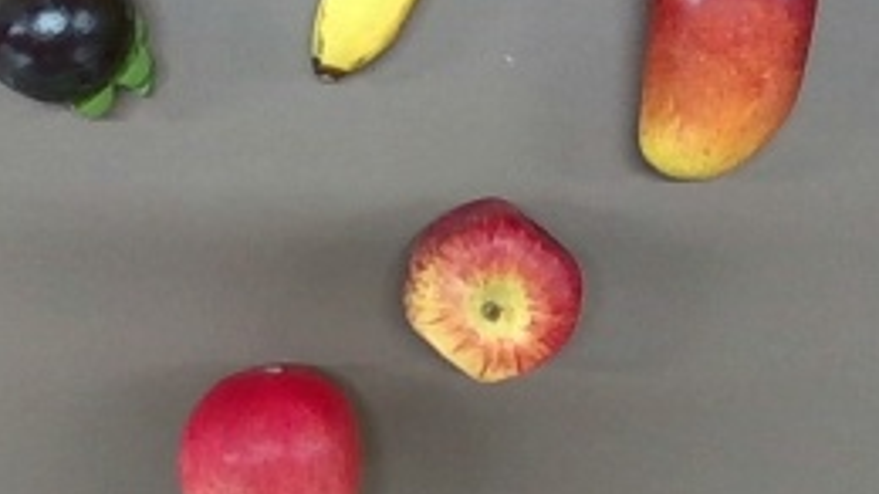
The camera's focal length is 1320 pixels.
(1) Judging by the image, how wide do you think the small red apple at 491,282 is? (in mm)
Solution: 69 mm
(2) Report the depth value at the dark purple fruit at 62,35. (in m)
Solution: 0.503 m
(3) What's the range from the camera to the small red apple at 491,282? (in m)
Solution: 0.504 m
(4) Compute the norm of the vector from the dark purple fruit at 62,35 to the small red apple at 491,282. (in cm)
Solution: 19.0 cm
